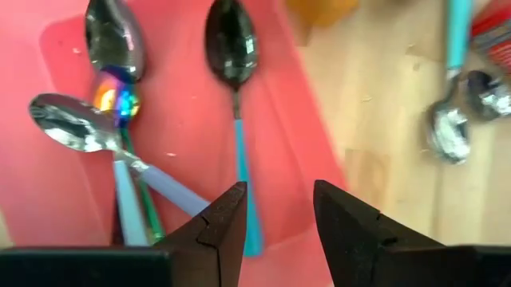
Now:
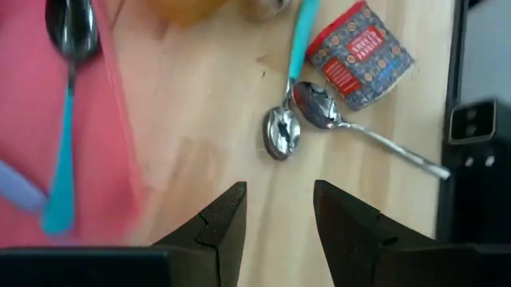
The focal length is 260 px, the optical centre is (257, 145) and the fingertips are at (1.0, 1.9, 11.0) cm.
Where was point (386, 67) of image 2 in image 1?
out of view
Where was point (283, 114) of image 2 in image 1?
[447, 111]
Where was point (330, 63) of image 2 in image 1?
[504, 43]
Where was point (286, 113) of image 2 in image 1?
[450, 110]
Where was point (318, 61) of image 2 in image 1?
[481, 42]
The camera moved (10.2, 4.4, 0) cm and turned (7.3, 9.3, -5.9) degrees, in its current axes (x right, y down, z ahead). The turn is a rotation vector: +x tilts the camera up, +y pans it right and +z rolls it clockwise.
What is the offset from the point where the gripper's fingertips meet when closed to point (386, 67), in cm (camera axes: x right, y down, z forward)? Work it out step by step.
Same point in image 1: out of view, so can't triangulate
Depth by eye ≈ 24.0 cm
Right of the camera = (x - centre x) × depth / focal length = (386 - 257) × 24.0 / 260 = 11.9 cm
Down from the camera = (y - centre y) × depth / focal length = (67 - 145) × 24.0 / 260 = -7.2 cm
Offset = (right, down, depth) - fingertips = (11.9, -7.2, 24.0) - (1.0, 1.9, 11.0) = (10.9, -9.1, 13.0) cm
Between the fingers? no
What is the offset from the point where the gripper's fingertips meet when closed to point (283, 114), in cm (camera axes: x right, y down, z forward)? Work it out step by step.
Same point in image 1: (447, 111)
Lens distortion: small
Corrected for the turn = (447, 111) rotated by (-7.3, -9.3, 5.9) degrees = (389, 162)
Disparity in x = 389 - 283 = 106 px
Pixels from centre = 389 - 257 = 132 px
Depth = (focal length × move right - pixels from centre × move ahead) / disparity = (260 × 10.2 - 132 × 0) / 106 = (2652 - 0) / 106 = 2652 / 106 = 25.0 cm
Right of the camera = (x - centre x) × depth / focal length = (283 - 257) × 25.0 / 260 = 2.5 cm
Down from the camera = (y - centre y) × depth / focal length = (114 - 145) × 25.0 / 260 = -3.0 cm
Offset = (right, down, depth) - fingertips = (2.5, -3.0, 25.0) - (1.0, 1.9, 11.0) = (1.5, -4.9, 14.0) cm
Between the fingers? no
